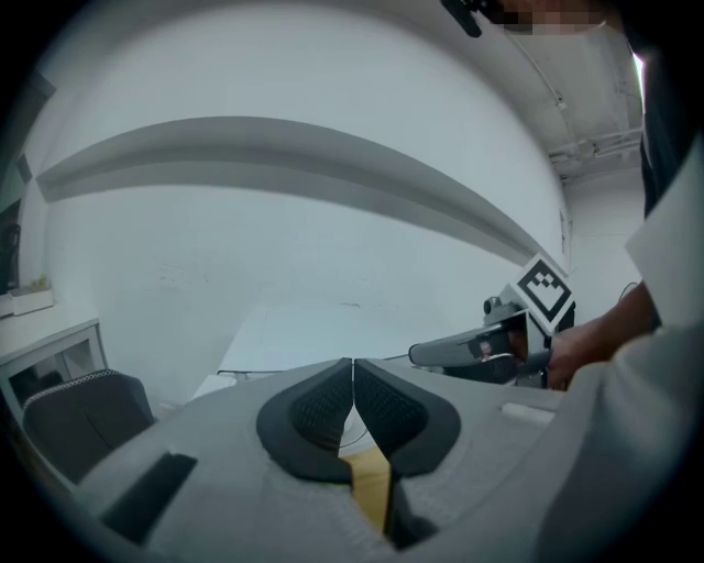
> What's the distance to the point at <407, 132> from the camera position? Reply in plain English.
The distance from the camera to the point at <407, 132> is 42.2 centimetres.
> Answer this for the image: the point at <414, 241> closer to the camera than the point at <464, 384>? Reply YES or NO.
NO
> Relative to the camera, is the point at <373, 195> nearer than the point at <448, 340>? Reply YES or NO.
NO
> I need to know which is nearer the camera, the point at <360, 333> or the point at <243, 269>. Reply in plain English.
Between the point at <360, 333> and the point at <243, 269>, the one closer to the camera is the point at <360, 333>.
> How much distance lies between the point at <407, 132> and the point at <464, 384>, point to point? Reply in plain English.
The Euclidean distance from the point at <407, 132> to the point at <464, 384> measures 65.2 centimetres.
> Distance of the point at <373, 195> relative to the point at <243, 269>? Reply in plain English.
Between the point at <243, 269> and the point at <373, 195>, the distance is 52.2 centimetres.
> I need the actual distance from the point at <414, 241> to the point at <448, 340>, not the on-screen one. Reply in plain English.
As the crow flies, the point at <414, 241> to the point at <448, 340> is 56.2 centimetres.
